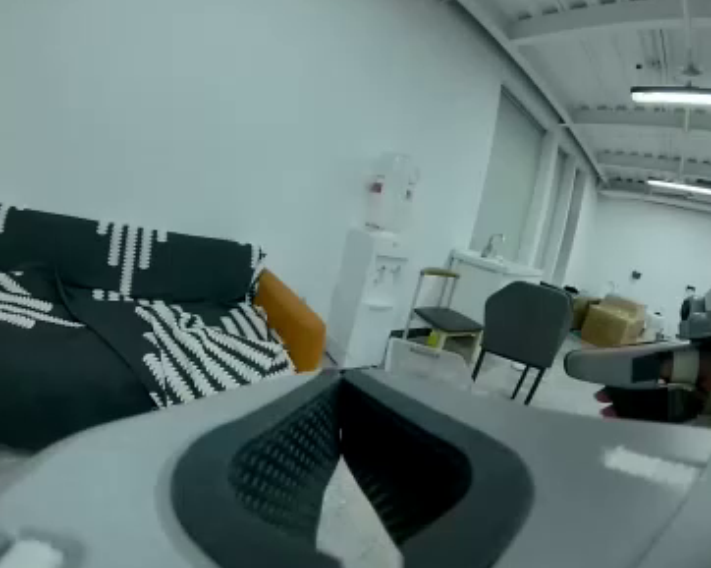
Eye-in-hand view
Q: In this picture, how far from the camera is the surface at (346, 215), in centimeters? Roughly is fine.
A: 177 centimeters or so.
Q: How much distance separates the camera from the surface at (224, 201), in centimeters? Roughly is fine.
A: About 133 centimeters from the camera.
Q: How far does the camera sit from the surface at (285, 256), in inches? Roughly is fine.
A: Roughly 64 inches.
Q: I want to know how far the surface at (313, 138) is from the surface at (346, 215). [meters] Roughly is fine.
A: Best guess: 0.51 meters.
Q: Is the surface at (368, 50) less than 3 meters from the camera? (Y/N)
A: Y
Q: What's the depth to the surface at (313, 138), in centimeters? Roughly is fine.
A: Close to 147 centimeters.
